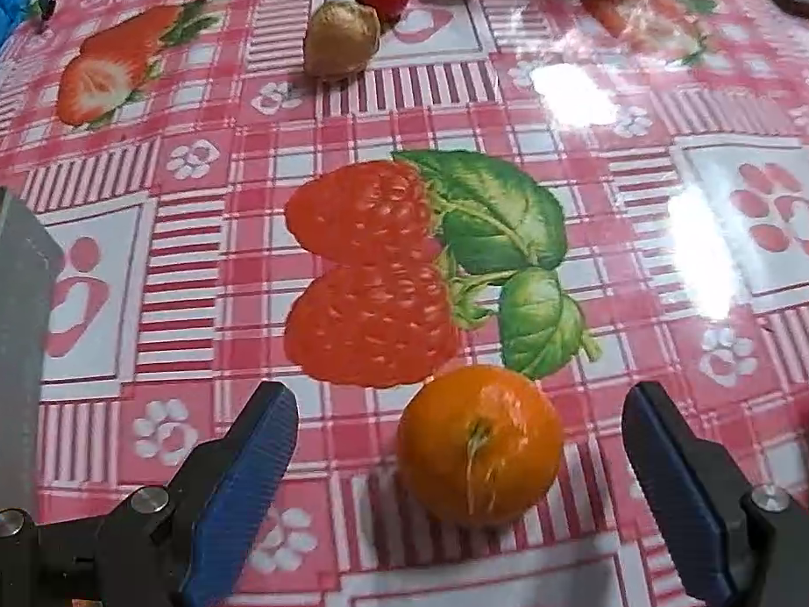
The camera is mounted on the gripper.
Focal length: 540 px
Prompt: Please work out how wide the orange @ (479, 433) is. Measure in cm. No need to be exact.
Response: 3 cm

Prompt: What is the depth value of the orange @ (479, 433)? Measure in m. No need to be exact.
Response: 0.10 m

